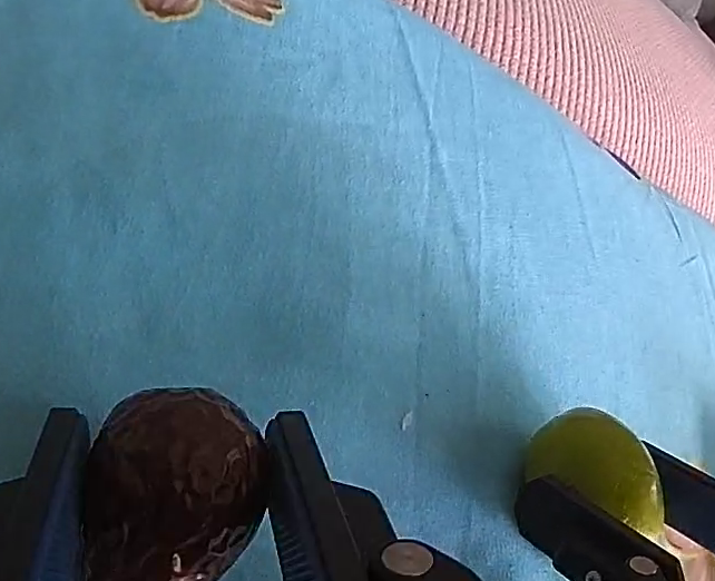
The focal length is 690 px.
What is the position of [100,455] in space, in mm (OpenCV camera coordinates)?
(-40, 27, 103)

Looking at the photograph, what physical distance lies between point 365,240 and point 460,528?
0.280ft

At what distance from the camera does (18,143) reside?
0.148 metres

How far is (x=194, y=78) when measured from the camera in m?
0.195

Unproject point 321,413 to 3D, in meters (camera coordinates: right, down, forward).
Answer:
(-0.008, 0.029, 0.162)

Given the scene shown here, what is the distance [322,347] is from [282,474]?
0.069 metres

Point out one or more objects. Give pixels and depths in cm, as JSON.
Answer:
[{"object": "dark fruit", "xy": [172, 517], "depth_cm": 9.9}]

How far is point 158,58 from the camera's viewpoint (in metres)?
0.192

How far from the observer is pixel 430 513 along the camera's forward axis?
16.6 cm

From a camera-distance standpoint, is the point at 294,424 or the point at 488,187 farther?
the point at 488,187

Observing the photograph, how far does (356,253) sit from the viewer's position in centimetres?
19.6

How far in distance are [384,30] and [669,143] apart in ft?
0.882

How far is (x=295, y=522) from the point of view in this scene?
9.5 centimetres

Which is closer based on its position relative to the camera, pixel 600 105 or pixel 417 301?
pixel 417 301

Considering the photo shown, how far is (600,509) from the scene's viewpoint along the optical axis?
0.163 m

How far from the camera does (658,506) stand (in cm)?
17.5

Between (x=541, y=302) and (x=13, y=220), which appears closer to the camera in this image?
(x=13, y=220)

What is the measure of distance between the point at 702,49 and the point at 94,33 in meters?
0.712
